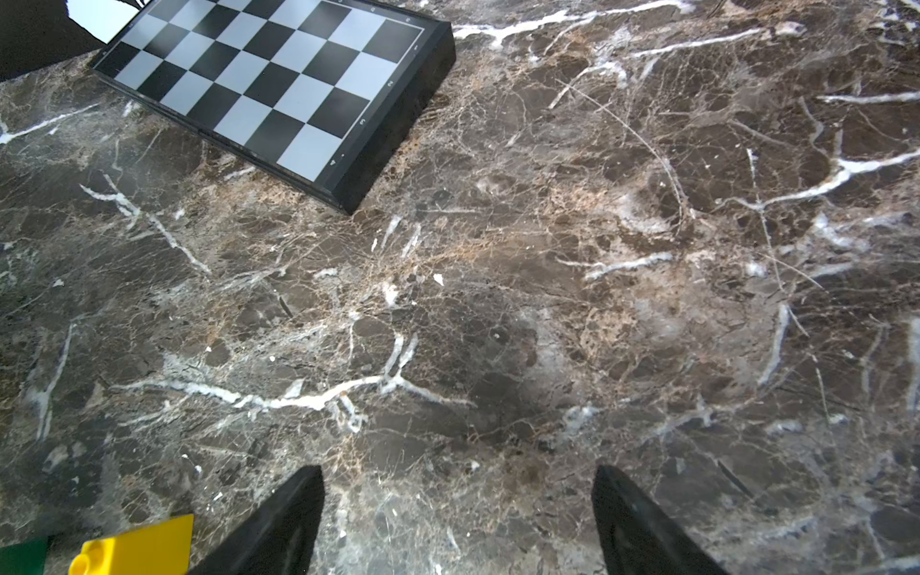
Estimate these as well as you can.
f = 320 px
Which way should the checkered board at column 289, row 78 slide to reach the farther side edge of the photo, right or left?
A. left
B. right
B

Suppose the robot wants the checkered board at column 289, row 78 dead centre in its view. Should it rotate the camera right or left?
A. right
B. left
B

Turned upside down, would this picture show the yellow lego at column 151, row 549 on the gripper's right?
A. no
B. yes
B

